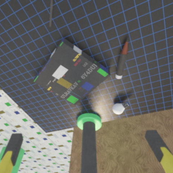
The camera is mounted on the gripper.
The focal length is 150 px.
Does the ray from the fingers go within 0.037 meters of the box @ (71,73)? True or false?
False
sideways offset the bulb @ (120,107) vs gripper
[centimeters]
Right by 14.7 centimeters
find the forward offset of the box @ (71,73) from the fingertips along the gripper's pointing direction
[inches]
11.3 inches
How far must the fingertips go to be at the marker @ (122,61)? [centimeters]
29.8 centimeters
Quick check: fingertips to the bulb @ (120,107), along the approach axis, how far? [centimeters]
29.2 centimeters
